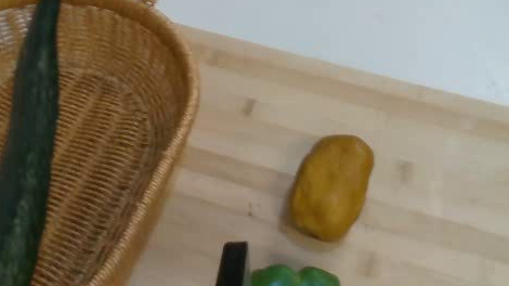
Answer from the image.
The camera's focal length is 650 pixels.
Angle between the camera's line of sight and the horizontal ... 52°
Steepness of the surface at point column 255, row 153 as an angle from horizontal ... 0°
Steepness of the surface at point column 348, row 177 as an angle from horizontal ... 20°
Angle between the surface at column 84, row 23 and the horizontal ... 67°
